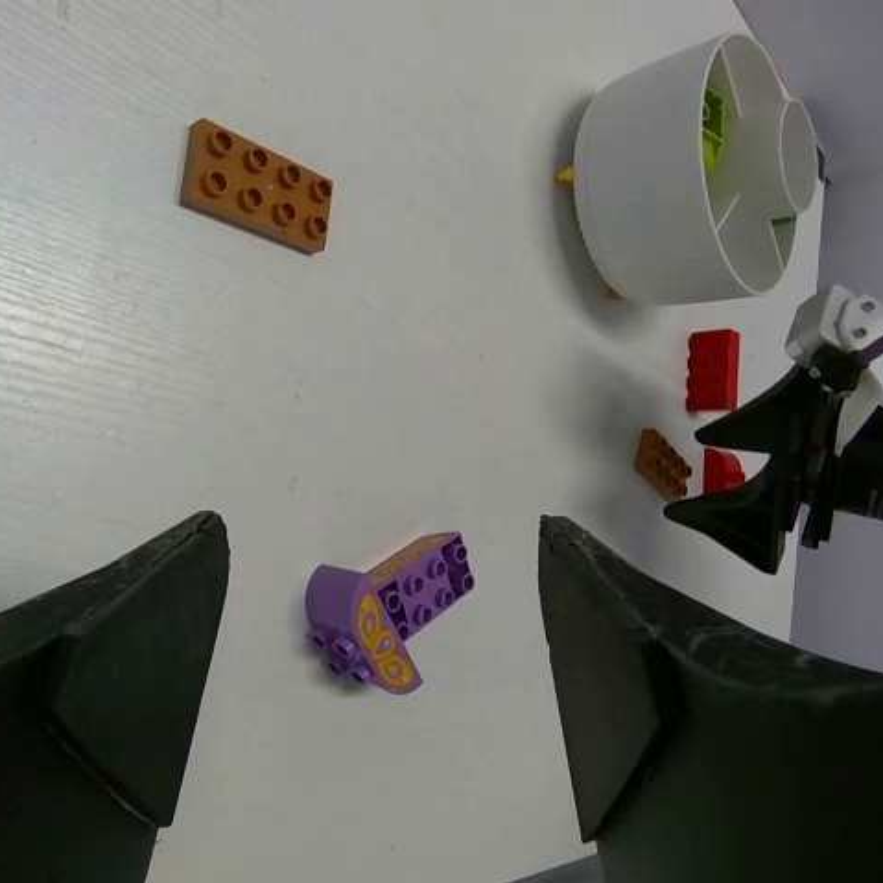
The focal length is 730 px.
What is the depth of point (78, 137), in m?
0.247
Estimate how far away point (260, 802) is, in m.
0.303
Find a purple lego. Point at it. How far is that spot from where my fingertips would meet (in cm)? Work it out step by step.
Where the fingertips would meet: pixel (380, 531), depth ≈ 14.9 cm
Purple lego: pixel (365, 616), depth ≈ 30.1 cm
Forward = object depth − fingertip depth = 30.1 − 14.9 = 15.2 cm
Right of the fingertips ≈ -1.2 cm
Down from the fingertips ≈ 5.3 cm
Straight-line distance = √(forward² + right² + down²) = √(15.2² + (-1.2)² + 5.3²) = 16.1 cm
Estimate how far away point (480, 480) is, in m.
0.398
